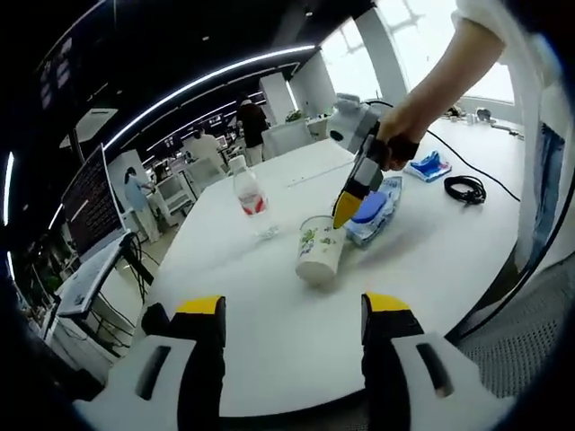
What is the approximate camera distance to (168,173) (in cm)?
259.5

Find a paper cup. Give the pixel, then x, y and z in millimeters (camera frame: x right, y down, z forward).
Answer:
[319, 251], at (32, 48, 234)

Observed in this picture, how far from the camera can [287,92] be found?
5.246 m

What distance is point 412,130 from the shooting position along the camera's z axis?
0.701 feet

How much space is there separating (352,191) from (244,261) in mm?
240

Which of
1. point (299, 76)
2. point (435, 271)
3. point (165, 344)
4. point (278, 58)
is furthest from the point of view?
point (299, 76)

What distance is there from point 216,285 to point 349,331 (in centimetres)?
24.9

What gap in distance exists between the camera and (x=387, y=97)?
2.520m

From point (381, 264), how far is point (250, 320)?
201 mm

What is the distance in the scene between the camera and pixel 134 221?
115.68 inches

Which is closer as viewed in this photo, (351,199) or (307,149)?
(351,199)

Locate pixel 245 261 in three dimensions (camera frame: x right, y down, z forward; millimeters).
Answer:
(-93, 93, 351)

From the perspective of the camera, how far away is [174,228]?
120.95 inches

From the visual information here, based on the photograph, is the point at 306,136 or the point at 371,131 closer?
the point at 371,131

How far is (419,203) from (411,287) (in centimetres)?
20.2

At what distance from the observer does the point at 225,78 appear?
4000 millimetres

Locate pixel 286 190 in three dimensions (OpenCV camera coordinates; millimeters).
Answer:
(-24, -73, 601)

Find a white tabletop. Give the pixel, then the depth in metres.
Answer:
(269, 331), 0.207 metres

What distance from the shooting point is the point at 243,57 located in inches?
118.93
